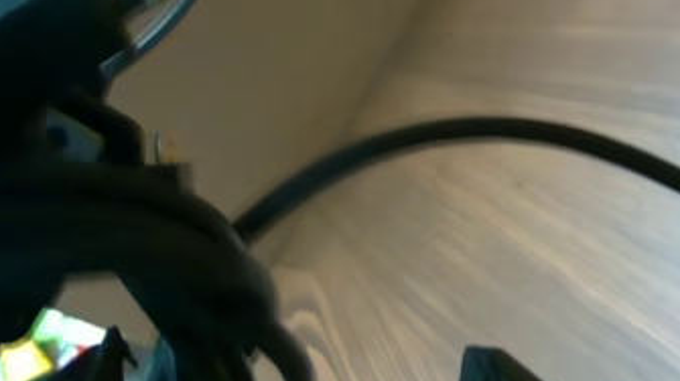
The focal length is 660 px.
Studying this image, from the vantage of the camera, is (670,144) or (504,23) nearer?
(670,144)

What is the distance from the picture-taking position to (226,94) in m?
0.849

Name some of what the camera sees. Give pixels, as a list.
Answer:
- cables [63,260]

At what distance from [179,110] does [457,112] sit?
36.4cm

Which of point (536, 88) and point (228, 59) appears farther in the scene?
point (228, 59)

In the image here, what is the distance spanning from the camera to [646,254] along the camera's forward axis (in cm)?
42.9

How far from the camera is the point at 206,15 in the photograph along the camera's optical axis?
2.659 ft

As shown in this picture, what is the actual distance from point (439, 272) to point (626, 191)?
7.54 inches

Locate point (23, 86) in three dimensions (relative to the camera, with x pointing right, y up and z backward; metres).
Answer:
(-0.050, 0.017, -0.101)

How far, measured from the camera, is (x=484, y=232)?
573 millimetres

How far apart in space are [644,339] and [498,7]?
41.1cm

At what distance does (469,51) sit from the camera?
71.5 centimetres

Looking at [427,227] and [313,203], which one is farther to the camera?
[313,203]

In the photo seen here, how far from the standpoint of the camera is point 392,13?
0.873 metres

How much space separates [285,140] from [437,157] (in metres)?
0.269

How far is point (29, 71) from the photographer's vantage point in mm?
99

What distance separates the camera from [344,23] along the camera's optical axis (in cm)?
86.0

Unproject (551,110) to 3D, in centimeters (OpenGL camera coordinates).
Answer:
(17.8, 6.9, -56.4)
